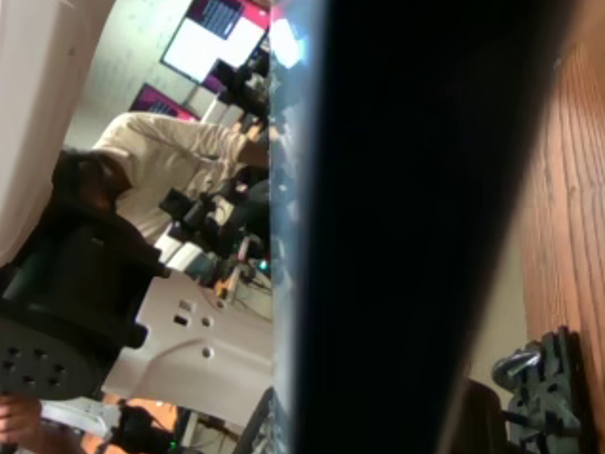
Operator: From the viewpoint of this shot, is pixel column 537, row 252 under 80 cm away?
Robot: yes
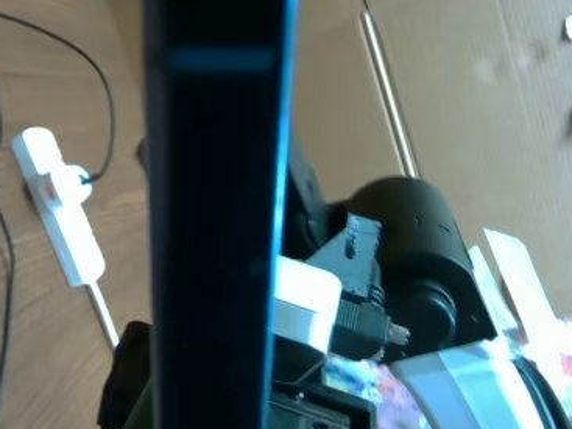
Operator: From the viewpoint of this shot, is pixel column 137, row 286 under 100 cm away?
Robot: yes
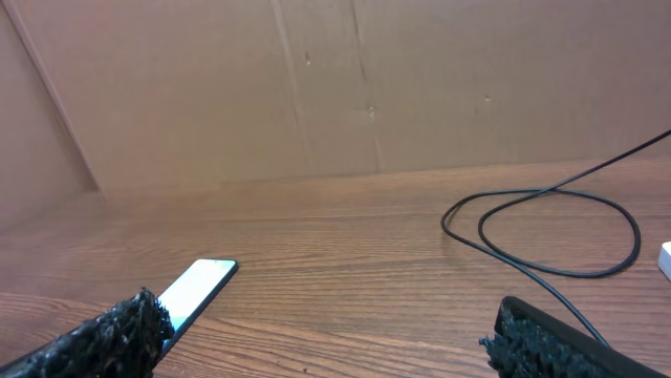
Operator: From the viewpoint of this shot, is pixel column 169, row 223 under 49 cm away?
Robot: no
